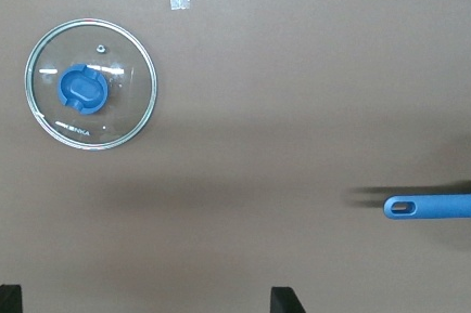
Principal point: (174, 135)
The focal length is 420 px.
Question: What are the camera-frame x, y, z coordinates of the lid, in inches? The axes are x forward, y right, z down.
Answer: 19.7, -3.9, -2.4

